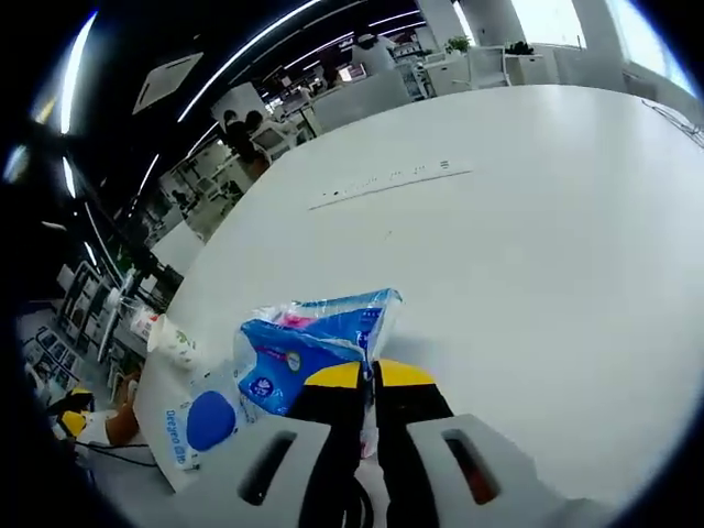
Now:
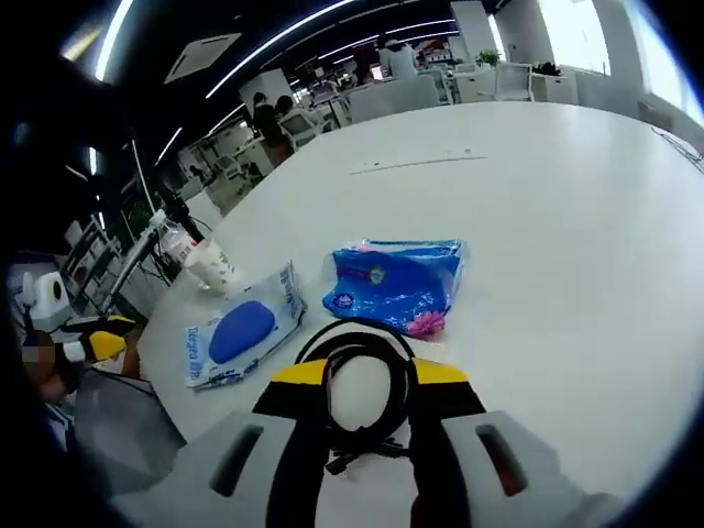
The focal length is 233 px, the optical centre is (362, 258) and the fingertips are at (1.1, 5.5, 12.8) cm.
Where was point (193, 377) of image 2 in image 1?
[180, 461]
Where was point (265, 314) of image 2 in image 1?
[226, 407]
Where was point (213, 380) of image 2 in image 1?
[197, 467]
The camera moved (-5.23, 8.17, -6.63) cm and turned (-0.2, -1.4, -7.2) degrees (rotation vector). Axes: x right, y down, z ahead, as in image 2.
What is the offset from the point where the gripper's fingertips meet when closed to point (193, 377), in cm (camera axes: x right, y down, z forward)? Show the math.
Same point in image 1: (180, 461)
Lens distortion: too large to triangulate
Depth by eye ≈ 20.9 cm
Right of the camera ≈ -21.7 cm
Down from the camera ≈ 15.4 cm
Offset = (right, down, depth) - fingertips = (-21.7, 15.4, 20.9) - (1.1, 5.5, 12.8) = (-22.8, 9.9, 8.1) cm
Between the fingers? no
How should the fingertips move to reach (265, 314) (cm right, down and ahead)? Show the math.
Same point in image 1: (226, 407)
Lens distortion: too large to triangulate
Depth by eye ≈ 25.3 cm
Right of the camera ≈ -11.5 cm
Down from the camera ≈ 6.6 cm
Offset = (right, down, depth) - fingertips = (-11.5, 6.6, 25.3) - (1.1, 5.5, 12.8) = (-12.6, 1.1, 12.5) cm
Between the fingers? no
